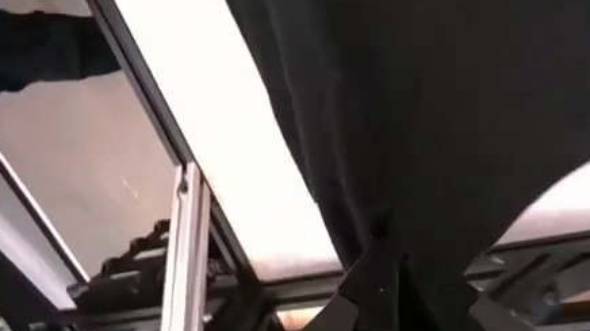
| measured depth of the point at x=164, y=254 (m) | 0.457 |
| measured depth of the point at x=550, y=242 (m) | 0.245 |
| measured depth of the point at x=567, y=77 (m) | 0.207 |
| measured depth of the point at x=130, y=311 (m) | 0.426 |
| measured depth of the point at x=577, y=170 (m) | 0.235 |
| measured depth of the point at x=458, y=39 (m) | 0.207 |
